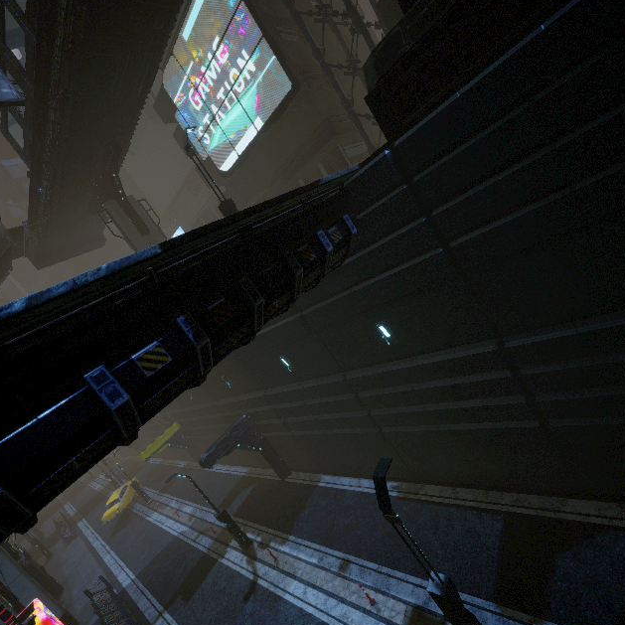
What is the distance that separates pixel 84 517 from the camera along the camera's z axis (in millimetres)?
36113

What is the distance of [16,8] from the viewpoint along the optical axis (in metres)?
13.2

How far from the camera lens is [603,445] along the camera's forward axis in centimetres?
878

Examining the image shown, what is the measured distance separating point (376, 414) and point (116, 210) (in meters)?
21.6

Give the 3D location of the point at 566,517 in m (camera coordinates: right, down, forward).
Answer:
(7.74, 6.23, 9.66)

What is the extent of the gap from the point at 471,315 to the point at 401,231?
3.09 meters

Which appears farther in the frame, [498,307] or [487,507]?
[487,507]

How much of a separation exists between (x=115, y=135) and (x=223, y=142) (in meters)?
6.83

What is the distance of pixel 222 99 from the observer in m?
21.5

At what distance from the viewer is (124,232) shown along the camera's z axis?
22.2 metres

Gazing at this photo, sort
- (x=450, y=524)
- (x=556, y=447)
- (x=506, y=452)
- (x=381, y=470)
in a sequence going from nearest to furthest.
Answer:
(x=381, y=470) < (x=556, y=447) < (x=506, y=452) < (x=450, y=524)

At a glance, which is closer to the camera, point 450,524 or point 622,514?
point 622,514

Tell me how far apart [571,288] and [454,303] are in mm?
2594

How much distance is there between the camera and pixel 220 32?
19251mm

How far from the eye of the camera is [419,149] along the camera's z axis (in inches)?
291

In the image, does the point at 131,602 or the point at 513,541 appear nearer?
the point at 513,541

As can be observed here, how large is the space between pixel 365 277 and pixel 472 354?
386 cm

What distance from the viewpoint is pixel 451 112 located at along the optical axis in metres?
6.73

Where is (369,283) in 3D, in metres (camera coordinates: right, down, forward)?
(1.78, -0.90, 9.99)

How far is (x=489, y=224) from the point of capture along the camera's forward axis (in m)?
7.50

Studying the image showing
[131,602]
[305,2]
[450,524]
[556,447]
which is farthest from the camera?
[305,2]

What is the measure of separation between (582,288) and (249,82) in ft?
69.5

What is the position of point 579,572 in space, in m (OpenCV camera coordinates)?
(7.09, 6.91, 8.42)
